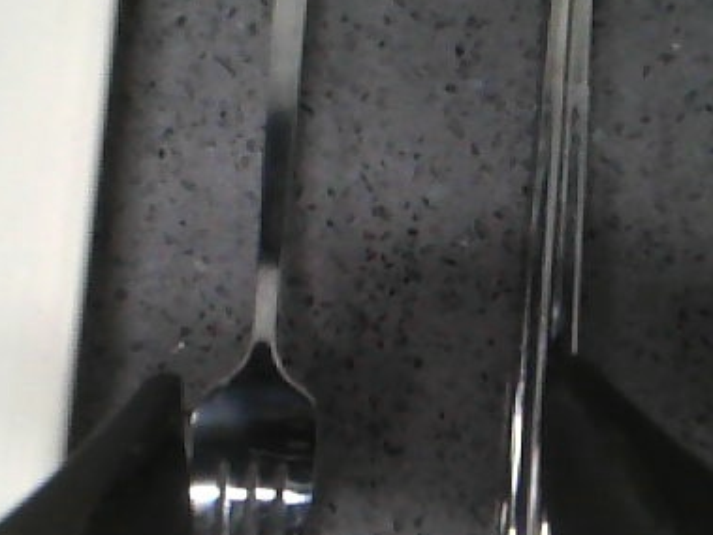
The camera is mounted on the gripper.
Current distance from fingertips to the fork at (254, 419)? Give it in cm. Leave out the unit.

6.4

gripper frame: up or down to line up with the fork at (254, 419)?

down

